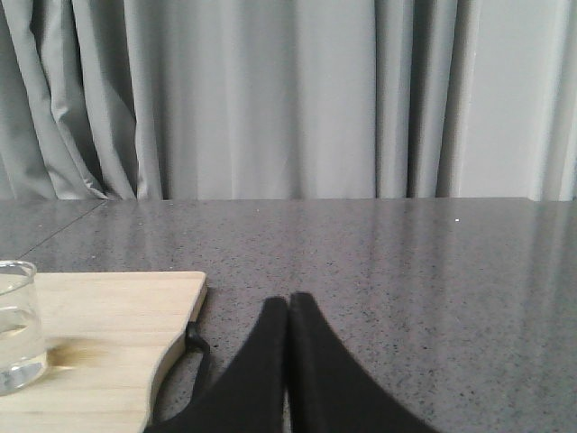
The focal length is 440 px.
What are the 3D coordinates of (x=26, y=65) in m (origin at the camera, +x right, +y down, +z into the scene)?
(-0.379, -0.202, 0.636)

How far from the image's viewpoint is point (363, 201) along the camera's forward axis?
0.70 meters

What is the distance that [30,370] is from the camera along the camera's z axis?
0.822ft

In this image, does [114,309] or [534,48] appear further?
[534,48]

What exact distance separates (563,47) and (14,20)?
779 millimetres

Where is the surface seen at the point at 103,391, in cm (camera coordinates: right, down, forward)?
(-10.4, 10.1, 24.5)

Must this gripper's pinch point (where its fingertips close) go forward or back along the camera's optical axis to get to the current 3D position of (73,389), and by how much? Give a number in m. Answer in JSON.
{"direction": "forward", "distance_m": 0.130}

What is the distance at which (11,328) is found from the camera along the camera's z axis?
24.2 centimetres

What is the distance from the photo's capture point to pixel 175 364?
0.30 meters

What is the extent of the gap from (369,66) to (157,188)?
379 mm

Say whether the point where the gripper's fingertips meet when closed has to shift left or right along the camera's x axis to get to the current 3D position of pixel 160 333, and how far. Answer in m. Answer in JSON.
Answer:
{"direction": "left", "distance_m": 0.090}

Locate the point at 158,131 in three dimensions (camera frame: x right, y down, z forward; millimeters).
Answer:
(-210, -118, 695)

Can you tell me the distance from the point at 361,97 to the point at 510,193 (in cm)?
29.3

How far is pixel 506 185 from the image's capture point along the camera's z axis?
71.9 cm

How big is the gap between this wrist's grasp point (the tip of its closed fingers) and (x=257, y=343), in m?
0.03

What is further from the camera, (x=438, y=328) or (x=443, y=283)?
(x=443, y=283)

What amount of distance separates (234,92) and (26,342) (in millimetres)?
489

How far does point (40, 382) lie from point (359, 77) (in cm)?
56.0

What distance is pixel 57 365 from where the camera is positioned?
10.52 inches

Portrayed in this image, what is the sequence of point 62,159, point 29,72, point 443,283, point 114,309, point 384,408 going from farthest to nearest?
1. point 62,159
2. point 29,72
3. point 443,283
4. point 114,309
5. point 384,408

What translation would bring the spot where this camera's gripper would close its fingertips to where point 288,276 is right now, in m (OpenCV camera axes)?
(-0.004, 0.036, 0.315)

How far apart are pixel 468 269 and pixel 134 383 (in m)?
0.33

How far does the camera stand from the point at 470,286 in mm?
411

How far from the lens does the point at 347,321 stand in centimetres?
35.1

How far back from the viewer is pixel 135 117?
2.266ft

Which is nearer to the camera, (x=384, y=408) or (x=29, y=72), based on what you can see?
(x=384, y=408)

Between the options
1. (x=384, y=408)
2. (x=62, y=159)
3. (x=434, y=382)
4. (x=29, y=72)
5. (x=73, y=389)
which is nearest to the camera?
(x=384, y=408)
